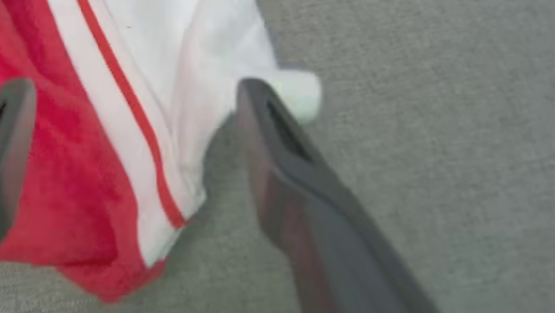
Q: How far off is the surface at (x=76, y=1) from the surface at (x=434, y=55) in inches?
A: 5.0in
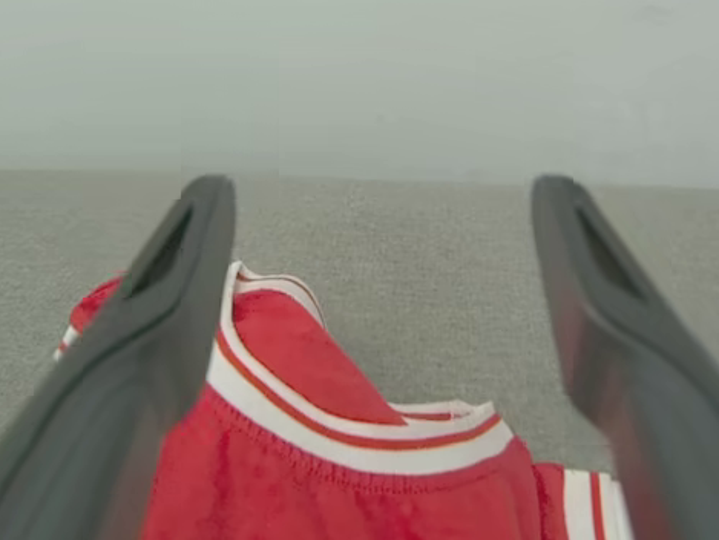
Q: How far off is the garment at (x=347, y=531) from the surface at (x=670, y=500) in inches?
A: 7.4in
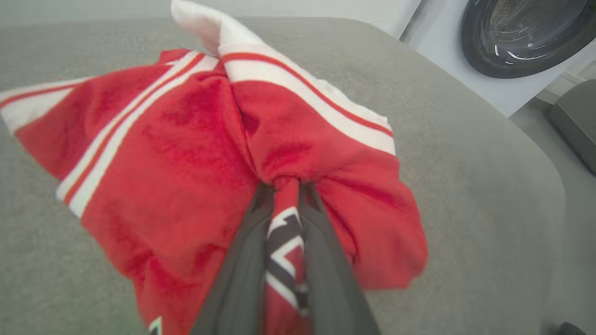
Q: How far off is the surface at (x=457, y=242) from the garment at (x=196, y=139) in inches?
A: 7.9in
